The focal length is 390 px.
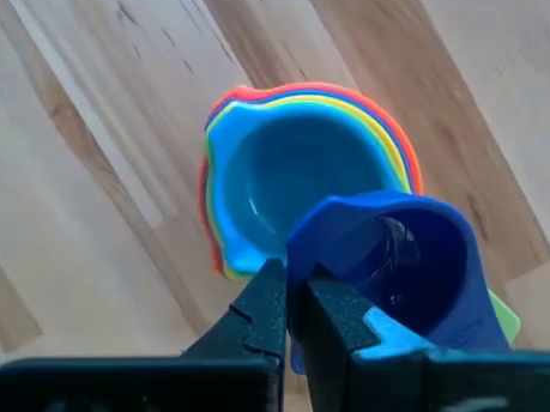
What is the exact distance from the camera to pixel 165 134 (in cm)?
20.5

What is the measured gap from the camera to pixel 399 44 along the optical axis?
0.192 m

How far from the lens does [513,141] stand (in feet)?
0.640

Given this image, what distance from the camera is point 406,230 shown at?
122 mm

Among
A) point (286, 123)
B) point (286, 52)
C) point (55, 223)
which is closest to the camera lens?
point (286, 123)

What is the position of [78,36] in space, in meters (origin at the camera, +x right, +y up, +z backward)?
(-0.104, 0.090, -0.200)

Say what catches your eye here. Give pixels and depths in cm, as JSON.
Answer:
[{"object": "blue cup", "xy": [403, 273], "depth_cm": 12.4}]

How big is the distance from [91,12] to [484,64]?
199mm

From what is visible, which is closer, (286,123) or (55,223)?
(286,123)

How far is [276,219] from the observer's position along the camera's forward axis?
14.8 cm

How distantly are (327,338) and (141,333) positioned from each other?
0.595 feet

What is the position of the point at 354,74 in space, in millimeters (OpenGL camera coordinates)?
(39, 65, -195)

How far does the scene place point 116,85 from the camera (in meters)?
0.202

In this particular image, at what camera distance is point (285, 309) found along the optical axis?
0.076 metres

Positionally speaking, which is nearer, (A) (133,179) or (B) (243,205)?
(B) (243,205)

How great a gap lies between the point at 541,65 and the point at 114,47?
8.31 inches

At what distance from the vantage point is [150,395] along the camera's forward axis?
3.4 centimetres

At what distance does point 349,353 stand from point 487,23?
0.190m
